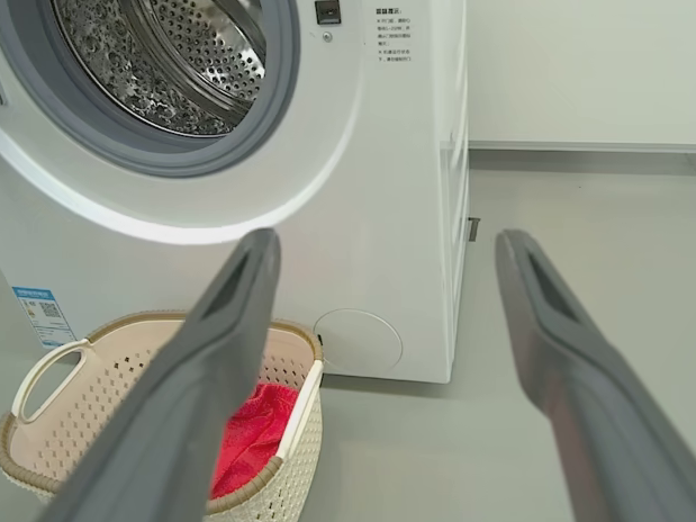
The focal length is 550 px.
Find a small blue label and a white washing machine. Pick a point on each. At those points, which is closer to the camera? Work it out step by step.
Small blue label: at (37, 300), depth ≈ 73.6 cm
White washing machine: at (118, 0), depth ≈ 88.9 cm
Comparison: 73.6 < 88.9
Closer: small blue label
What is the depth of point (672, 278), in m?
0.852
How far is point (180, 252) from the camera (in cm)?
63.7
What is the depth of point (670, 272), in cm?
86.7
